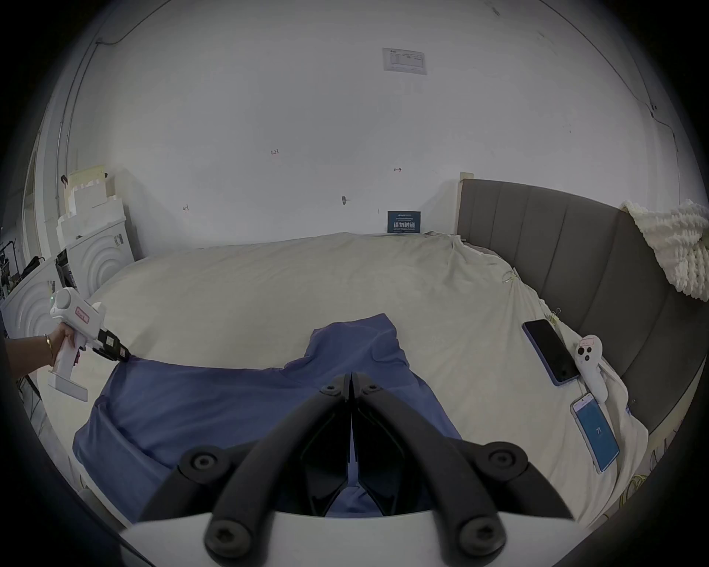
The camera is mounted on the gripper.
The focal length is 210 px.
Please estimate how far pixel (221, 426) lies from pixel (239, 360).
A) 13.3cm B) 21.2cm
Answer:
A) 13.3cm
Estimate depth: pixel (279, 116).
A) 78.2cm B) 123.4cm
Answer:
A) 78.2cm
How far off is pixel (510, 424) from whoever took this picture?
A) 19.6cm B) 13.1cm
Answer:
A) 19.6cm
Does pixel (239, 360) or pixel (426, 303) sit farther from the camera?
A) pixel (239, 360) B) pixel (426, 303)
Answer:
B) pixel (426, 303)
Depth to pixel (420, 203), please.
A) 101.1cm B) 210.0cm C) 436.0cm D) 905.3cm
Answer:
A) 101.1cm
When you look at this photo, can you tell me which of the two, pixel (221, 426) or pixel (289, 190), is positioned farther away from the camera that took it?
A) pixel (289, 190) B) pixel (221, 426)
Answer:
A) pixel (289, 190)
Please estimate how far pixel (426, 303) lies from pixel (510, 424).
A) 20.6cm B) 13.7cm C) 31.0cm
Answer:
C) 31.0cm
